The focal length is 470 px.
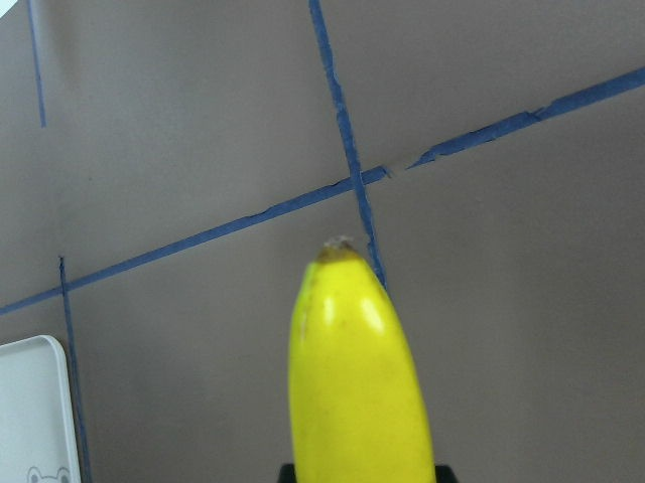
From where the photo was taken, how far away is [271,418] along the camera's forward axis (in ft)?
1.28

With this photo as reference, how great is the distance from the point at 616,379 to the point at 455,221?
0.430 feet

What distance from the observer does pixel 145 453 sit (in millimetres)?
469

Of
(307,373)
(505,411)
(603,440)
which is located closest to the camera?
(307,373)

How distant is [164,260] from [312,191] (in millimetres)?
182

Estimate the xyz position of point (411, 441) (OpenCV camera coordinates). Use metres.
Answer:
(0.023, 0.052, 0.120)

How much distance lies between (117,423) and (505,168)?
456 mm

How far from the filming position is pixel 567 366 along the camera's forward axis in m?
0.28

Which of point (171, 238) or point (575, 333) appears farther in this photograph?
point (171, 238)

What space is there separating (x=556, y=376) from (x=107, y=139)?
19.03 inches

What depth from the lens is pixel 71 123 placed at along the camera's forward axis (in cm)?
54.9

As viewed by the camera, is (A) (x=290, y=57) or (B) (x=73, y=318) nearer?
(A) (x=290, y=57)

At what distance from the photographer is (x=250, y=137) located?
40.7 cm

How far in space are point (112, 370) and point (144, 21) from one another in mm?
371

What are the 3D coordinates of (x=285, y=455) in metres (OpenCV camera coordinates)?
(-0.031, 0.177, 0.381)

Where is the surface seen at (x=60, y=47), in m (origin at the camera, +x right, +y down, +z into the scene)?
(-0.319, -0.234, 0.563)

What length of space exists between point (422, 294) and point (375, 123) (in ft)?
0.43

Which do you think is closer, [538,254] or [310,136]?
[538,254]

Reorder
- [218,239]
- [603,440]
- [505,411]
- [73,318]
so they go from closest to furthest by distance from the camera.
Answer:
1. [603,440]
2. [505,411]
3. [218,239]
4. [73,318]

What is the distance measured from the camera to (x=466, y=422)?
1.013ft

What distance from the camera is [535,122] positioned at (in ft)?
0.95

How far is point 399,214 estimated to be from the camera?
0.34 metres

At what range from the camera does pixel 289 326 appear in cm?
38.2
